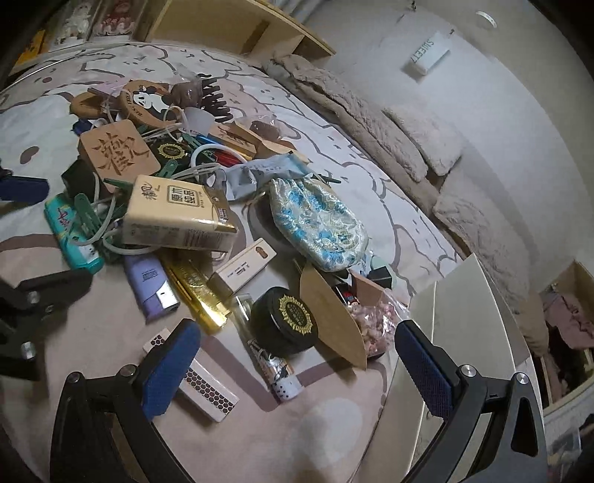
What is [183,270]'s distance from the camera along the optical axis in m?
0.14

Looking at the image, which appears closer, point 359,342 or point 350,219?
point 359,342

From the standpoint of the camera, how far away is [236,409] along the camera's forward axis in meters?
0.11

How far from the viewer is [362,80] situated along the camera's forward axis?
971mm

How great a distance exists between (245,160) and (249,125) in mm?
137

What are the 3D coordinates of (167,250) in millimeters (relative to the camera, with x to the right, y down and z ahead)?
(-91, -4, 140)

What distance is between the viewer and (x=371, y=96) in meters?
1.00

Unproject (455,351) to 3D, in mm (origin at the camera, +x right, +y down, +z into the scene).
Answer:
(131, 80, 146)

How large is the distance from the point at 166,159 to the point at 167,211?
0.11 meters

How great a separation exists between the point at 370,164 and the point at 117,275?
0.71m

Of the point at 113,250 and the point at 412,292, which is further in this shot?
the point at 412,292

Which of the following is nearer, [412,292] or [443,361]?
[443,361]

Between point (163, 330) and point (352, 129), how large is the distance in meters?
0.85

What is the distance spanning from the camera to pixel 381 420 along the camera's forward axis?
0.485ft

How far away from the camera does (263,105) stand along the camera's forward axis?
0.50 metres

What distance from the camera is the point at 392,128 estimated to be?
757mm

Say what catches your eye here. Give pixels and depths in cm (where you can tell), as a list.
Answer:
- white container (457, 320): 17.6 cm
- white wall box (431, 56)

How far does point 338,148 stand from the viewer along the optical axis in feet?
1.92
